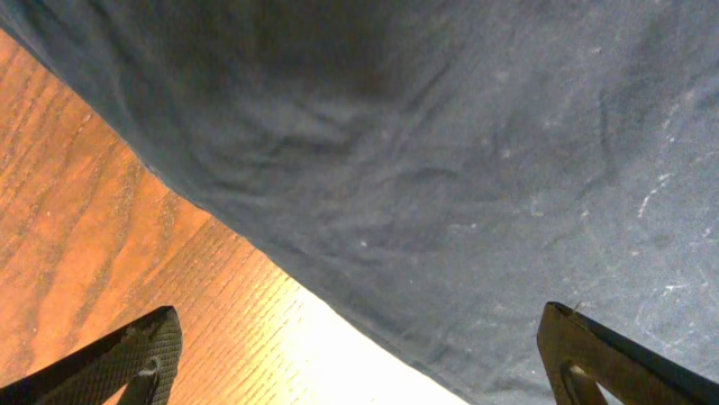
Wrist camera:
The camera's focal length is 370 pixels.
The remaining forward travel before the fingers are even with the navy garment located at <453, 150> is 4.0in.
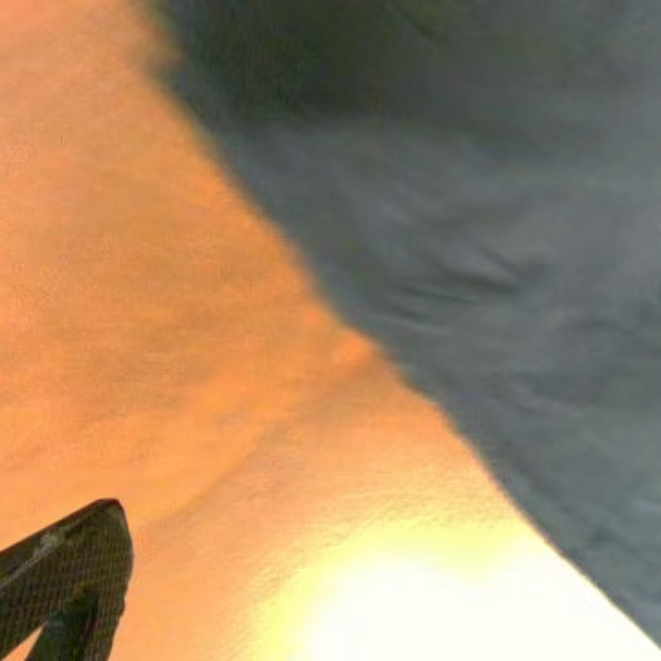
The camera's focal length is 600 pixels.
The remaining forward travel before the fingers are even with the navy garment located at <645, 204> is 8.7in.
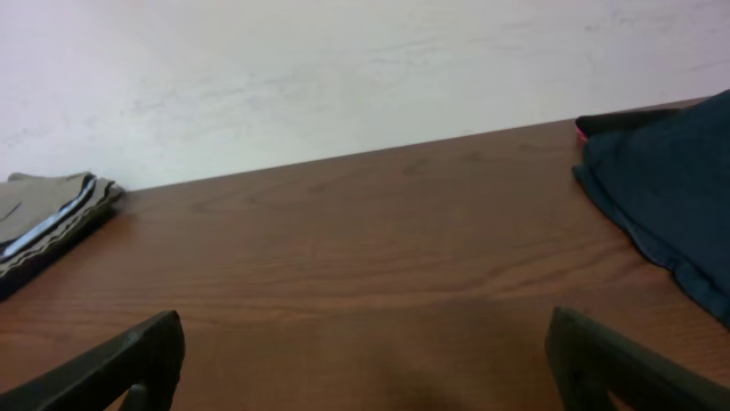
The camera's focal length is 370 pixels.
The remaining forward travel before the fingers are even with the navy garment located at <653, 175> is 10.7in.
